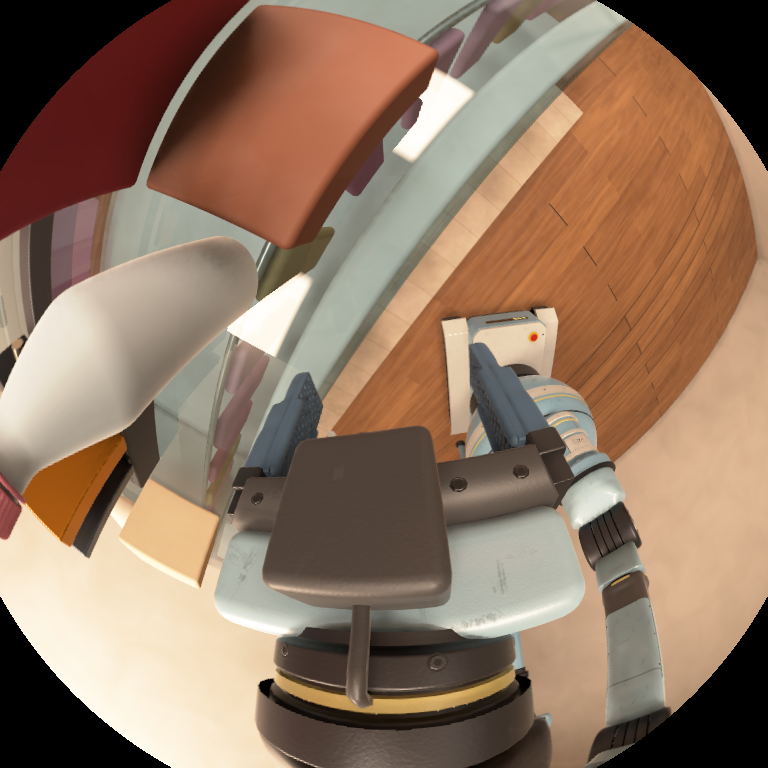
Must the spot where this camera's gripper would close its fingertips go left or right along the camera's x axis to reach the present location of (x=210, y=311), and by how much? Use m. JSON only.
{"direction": "left", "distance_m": 0.100}

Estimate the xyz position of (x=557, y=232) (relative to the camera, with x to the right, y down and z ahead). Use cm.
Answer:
(78.0, -68.1, 87.1)

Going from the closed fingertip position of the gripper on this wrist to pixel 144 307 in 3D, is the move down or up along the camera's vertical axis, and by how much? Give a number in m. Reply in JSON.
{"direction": "up", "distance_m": 0.027}

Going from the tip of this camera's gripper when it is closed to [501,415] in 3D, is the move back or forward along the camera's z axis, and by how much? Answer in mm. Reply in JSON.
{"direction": "back", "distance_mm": 62}

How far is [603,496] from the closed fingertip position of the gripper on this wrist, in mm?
619

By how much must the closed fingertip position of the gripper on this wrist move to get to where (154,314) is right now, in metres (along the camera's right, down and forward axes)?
(-0.101, -0.025, -0.079)

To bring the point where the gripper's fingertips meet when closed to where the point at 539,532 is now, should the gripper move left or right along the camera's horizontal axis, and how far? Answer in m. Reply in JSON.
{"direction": "right", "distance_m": 0.031}

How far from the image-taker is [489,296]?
1.076m

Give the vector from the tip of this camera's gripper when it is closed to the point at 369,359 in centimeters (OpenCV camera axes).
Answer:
(-7.3, -11.2, 108.6)

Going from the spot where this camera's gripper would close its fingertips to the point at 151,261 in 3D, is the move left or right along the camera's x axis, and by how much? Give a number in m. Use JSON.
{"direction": "left", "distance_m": 0.118}

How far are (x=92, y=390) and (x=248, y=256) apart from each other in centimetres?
14.3

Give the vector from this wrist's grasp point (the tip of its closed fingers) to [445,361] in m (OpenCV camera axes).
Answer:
(0.298, -0.106, 1.116)

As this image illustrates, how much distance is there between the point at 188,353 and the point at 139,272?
0.051 m

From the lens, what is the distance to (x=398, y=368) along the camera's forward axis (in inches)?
51.21

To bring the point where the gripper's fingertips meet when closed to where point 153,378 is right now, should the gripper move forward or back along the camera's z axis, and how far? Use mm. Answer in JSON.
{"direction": "back", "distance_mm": 74}

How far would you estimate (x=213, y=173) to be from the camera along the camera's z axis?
8.5cm

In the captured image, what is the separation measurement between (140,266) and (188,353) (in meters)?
0.053

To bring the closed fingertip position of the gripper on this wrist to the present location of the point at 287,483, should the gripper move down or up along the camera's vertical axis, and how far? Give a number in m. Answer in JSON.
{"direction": "down", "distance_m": 0.025}

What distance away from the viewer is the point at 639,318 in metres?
1.054

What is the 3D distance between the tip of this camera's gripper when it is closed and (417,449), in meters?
0.110
